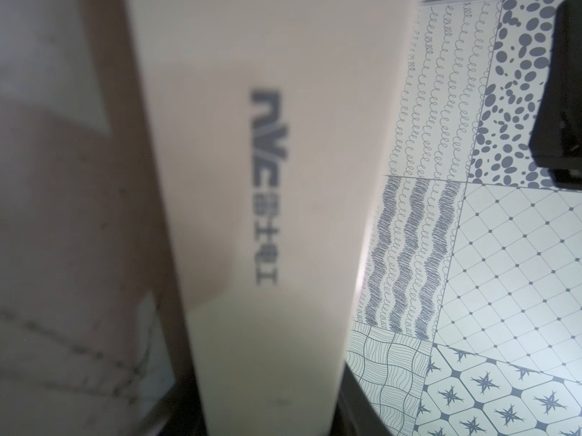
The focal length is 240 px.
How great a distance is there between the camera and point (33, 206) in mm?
31

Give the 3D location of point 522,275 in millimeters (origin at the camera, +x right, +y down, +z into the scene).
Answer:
(473, 111, 548)

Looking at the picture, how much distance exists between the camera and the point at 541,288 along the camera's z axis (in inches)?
21.39

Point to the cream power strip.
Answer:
(267, 189)

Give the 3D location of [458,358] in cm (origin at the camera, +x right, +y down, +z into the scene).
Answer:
(38.7, 30.5, 61.1)

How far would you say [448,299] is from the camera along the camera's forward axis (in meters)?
0.594

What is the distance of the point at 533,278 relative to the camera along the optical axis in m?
0.544

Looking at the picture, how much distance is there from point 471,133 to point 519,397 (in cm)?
55.3

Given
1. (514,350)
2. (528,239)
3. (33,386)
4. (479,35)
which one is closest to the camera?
(33,386)

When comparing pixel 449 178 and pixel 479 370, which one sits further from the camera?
pixel 479 370

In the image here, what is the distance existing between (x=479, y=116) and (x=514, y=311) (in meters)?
0.393

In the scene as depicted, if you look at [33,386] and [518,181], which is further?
[518,181]

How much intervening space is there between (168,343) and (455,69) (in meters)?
0.664

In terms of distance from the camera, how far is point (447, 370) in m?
0.623

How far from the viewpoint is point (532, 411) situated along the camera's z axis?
58.9cm

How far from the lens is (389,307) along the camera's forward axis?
635 mm

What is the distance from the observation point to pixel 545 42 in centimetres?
48.0

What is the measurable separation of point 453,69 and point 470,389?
26.44 inches
